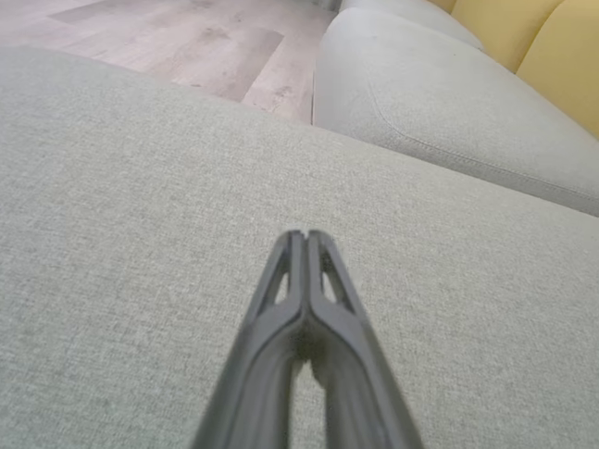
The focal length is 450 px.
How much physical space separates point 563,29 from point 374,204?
1374 mm

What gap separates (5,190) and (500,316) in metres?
0.278

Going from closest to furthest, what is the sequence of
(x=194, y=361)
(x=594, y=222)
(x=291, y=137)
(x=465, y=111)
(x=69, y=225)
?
(x=194, y=361) → (x=69, y=225) → (x=291, y=137) → (x=594, y=222) → (x=465, y=111)

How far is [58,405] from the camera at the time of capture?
0.156 m

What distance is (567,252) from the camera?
36.1cm

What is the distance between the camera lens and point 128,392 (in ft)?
0.548

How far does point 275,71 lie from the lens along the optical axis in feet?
5.611

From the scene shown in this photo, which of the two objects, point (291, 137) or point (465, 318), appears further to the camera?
point (291, 137)

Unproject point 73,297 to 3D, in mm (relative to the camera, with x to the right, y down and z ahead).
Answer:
(-95, 31, 191)

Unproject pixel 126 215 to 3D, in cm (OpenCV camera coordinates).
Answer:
(-9.2, -0.5, 24.1)

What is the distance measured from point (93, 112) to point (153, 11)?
179.8 cm

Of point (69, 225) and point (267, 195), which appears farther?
point (267, 195)

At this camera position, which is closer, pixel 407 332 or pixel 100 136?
pixel 407 332

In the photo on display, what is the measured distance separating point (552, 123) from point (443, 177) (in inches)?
20.81

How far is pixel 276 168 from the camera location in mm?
328

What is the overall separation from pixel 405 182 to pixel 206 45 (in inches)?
61.18

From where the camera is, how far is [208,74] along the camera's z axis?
1484 mm

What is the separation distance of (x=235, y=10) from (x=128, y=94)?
224.3 centimetres

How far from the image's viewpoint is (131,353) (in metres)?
0.180

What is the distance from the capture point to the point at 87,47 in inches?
53.25

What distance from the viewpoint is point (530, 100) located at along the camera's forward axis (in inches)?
36.73

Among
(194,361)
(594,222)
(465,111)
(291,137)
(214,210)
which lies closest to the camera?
(194,361)

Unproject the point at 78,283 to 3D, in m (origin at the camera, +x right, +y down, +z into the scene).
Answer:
(-0.096, 0.026, 0.197)
